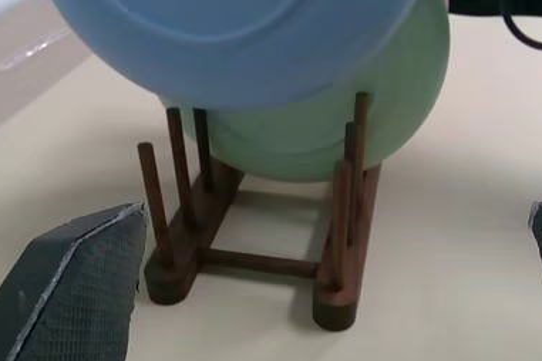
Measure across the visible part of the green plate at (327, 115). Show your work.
Physical size ~ 14.8 cm
Edge pixels: (241, 169), (448, 41)
Size in pixels = sqrt((448 - 241)**2 + (169 - 41)**2) = 243 px
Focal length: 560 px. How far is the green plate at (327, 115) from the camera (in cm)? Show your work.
Depth = focal length * physical size / size in pixels = 560 * 14.8 / 243 = 34.1 cm
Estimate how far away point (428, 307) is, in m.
0.304
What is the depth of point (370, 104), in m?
0.317
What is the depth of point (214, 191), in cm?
37.0
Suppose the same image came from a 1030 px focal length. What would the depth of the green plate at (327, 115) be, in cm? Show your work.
Depth = focal length * physical size / size in pixels = 1030 * 14.8 / 243 = 62.7 cm
